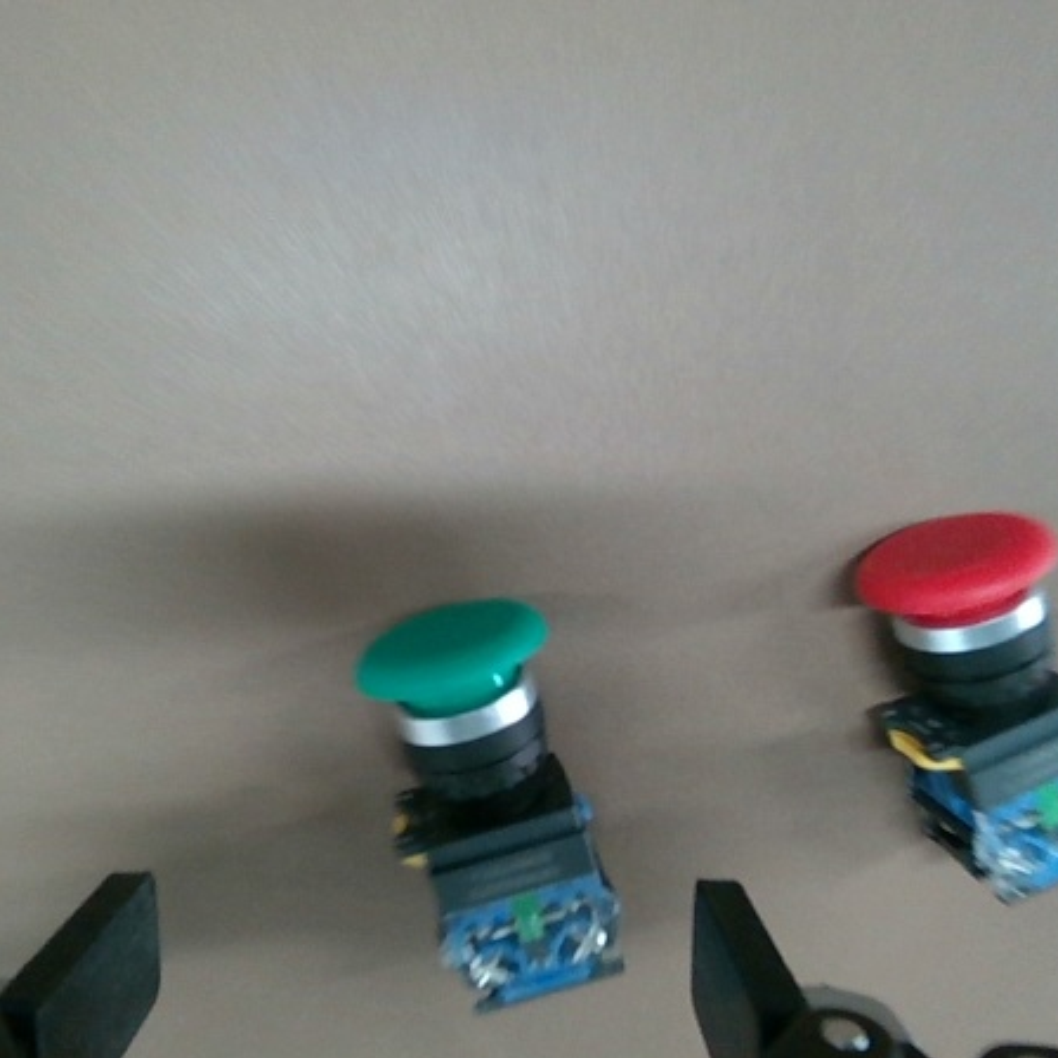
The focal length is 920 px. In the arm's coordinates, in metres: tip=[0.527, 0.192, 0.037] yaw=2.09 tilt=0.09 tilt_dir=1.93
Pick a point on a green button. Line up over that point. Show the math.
Green button: at (485, 792)
Spot straight below the gripper: (431, 859)
Gap right in the picture ≈ 0.011 m
Gap up in the picture ≈ 0.013 m
Picture right, in the arm's axes = (cos(yaw), sin(yaw)) = (cos(2.09), sin(2.09)) = (-0.496, 0.868)
Picture up, in the arm's axes = (-sin(yaw), cos(yaw)) = (-0.868, -0.496)
Move = gap right × picture right + gap up × picture up = 0.011 × (-0.496, 0.868) + 0.013 × (-0.868, -0.496) = (-0.017, 0.003) m
Target = tip + move = (0.527, 0.192) + (-0.017, 0.003) = (0.510, 0.195) m
Distance to move = √((-0.017)² + 0.003²) = 0.017 m
Already lined up (within 0.02 m)? 0.017 < 0.02, so yes
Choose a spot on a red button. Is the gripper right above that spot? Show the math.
Red button: at (983, 700)
Spot straight below the gripper: (431, 859)
Gap right in the picture ≈ 0.116 m
Gap up in the picture ≈ 0.028 m
Picture right, in the arm's axes = (cos(yaw), sin(yaw)) = (cos(2.09), sin(2.09)) = (-0.496, 0.868)
Picture up, in the arm's axes = (-sin(yaw), cos(yaw)) = (-0.868, -0.496)
Move = gap right × picture right + gap up × picture up = 0.116 × (-0.496, 0.868) + 0.028 × (-0.868, -0.496) = (-0.082, 0.087) m
Target = tip + move = (0.527, 0.192) + (-0.082, 0.087) = (0.445, 0.279) m
Distance to move = √((-0.082)² + 0.087²) = 0.120 m
Lined up (within 0.02 m)? 0.120 ≥ 0.02, so no
